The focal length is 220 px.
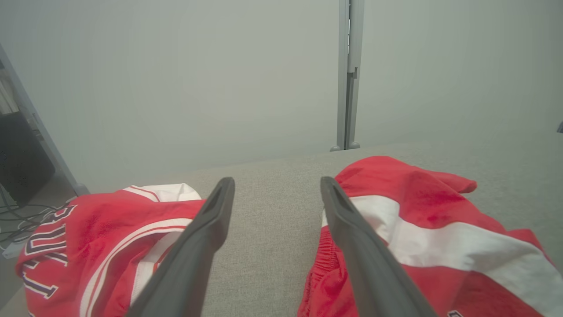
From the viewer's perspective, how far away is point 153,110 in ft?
2.148

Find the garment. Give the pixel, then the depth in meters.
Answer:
(431,207), 0.187 meters

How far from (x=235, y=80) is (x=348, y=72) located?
13.97 inches

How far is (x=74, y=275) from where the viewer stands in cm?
19.1

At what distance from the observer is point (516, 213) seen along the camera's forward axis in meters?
0.248

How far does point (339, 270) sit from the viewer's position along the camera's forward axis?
16.1 cm

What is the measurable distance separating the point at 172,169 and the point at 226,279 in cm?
63.2

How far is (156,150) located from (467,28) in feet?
3.523

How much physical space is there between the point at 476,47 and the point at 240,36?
2.472 feet

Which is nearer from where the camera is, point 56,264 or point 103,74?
point 56,264

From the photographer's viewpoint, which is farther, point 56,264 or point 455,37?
point 455,37

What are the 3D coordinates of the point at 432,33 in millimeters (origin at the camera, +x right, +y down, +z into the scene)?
(466, -416, 645)

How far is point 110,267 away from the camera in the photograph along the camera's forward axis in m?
0.190

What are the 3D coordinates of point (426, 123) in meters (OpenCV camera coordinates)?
(0.533, -0.162, 0.785)

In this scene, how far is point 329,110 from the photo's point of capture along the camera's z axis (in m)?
0.723

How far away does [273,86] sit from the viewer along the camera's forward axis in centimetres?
66.7

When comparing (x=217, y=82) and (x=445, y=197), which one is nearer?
(x=445, y=197)

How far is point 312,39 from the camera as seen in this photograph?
2.039 ft

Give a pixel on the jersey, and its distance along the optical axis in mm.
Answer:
(87, 229), 210 mm
